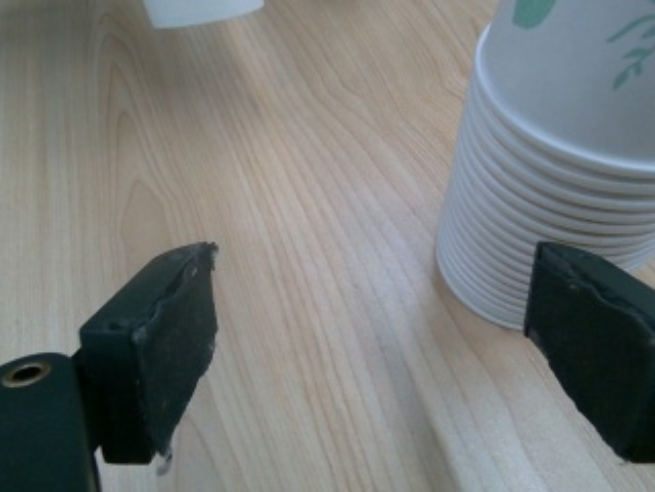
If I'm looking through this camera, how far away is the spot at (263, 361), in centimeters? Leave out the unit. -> 17.7
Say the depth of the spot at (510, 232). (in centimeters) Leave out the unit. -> 13.0
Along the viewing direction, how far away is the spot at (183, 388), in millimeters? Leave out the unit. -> 81
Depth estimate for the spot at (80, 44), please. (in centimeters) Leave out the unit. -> 30.9
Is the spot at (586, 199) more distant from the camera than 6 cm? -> yes
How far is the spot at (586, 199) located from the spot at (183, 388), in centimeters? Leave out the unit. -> 10.0
